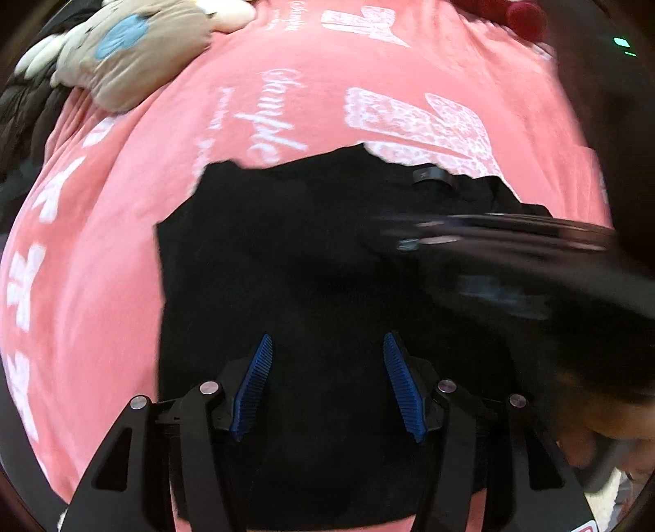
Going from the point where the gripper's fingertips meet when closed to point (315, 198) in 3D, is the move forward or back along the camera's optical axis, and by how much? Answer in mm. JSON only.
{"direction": "forward", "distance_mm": 30}

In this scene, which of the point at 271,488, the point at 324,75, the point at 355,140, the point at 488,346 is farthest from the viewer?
the point at 324,75

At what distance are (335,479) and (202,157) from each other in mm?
256

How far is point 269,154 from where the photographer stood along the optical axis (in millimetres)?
187

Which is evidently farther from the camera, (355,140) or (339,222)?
(355,140)

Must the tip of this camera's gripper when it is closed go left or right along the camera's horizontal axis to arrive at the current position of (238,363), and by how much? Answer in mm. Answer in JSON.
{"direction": "left", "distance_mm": 36}

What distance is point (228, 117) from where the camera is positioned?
0.678 feet

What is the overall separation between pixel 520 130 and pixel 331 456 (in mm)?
637

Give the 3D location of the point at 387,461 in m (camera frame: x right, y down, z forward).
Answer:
(0.032, 0.101, 0.106)

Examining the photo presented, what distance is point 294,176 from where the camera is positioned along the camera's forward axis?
167 millimetres

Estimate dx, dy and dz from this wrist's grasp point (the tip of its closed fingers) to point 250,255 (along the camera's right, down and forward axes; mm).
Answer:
(-46, -46, 14)

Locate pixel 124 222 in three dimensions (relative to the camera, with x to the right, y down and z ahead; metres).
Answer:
(-0.182, -0.047, 0.165)

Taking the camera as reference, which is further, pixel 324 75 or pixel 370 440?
pixel 324 75

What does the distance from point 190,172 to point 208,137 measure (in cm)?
4.6

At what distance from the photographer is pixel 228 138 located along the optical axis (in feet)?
0.638

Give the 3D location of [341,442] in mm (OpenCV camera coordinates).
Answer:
(6, 88, 111)

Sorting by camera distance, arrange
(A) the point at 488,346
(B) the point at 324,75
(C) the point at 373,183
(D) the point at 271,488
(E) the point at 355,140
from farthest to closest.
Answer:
(B) the point at 324,75 > (E) the point at 355,140 > (C) the point at 373,183 > (A) the point at 488,346 > (D) the point at 271,488

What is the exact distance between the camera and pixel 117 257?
15.4cm

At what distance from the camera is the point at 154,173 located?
183 mm

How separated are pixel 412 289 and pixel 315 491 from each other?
12.9cm

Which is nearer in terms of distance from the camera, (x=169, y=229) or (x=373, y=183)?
(x=169, y=229)

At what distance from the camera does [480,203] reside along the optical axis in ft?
0.623

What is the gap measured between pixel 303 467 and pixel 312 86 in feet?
1.129

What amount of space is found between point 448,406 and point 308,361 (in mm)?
79

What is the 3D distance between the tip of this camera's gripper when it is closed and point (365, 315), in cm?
2.5

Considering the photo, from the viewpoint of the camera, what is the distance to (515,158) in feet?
0.885

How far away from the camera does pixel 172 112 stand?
8.73 inches
